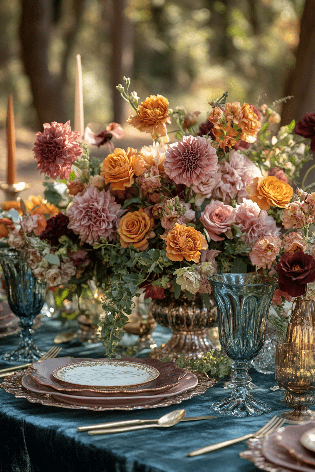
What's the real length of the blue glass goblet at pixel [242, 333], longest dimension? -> 0.202m
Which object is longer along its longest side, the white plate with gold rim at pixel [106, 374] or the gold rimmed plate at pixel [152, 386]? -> The gold rimmed plate
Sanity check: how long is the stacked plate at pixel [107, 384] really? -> 0.307m
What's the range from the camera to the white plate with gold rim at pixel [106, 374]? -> 1.130m
